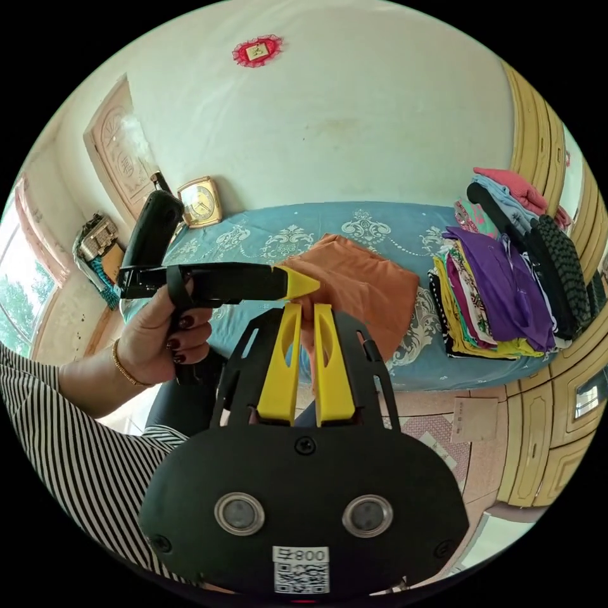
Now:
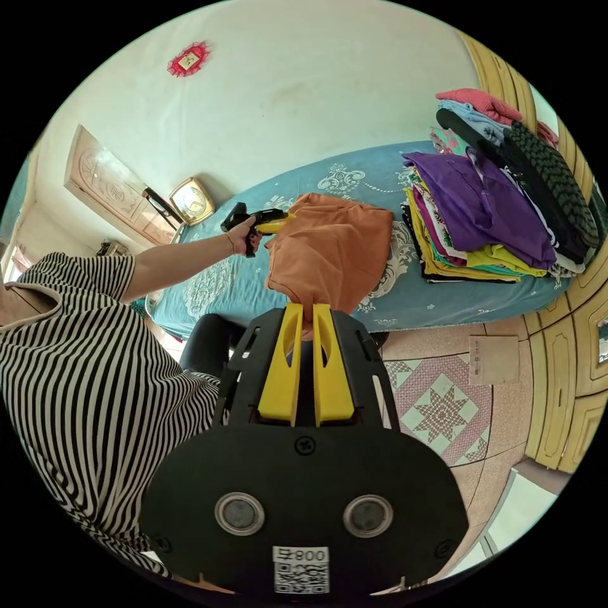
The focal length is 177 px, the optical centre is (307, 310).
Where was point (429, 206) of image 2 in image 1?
[465, 286]
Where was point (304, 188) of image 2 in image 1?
[327, 226]
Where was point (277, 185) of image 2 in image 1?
[296, 215]
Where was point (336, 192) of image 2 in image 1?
[361, 241]
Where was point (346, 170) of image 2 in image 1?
[372, 220]
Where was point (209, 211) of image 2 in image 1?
[215, 219]
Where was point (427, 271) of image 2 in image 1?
[454, 349]
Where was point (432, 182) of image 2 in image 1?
[477, 266]
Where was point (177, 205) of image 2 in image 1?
[182, 201]
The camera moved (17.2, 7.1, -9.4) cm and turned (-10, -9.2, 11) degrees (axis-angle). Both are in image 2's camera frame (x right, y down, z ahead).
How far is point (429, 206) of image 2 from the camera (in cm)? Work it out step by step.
In image 1: (465, 286)
Lens distortion: too large to triangulate
Depth ≈ 42.3 cm
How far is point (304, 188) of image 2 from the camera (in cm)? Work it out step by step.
In image 1: (327, 226)
Lens distortion: too large to triangulate
Depth ≈ 96.4 cm
